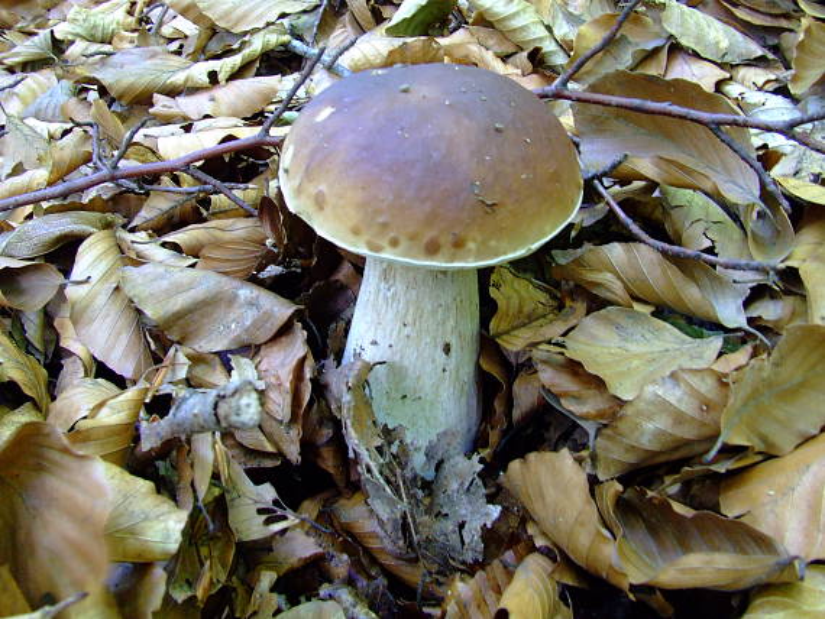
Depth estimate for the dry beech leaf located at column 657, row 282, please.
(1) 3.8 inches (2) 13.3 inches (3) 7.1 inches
2
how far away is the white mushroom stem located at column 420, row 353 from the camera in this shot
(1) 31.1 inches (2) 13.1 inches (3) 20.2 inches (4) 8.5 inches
2
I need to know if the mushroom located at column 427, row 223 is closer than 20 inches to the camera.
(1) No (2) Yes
2
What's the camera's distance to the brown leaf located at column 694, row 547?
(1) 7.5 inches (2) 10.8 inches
2
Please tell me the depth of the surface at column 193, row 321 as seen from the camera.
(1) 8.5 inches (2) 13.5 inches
2
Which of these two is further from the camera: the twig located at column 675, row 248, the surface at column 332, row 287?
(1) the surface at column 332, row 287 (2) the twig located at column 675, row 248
1
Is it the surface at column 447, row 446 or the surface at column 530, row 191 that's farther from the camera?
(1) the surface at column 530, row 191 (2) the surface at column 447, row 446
2
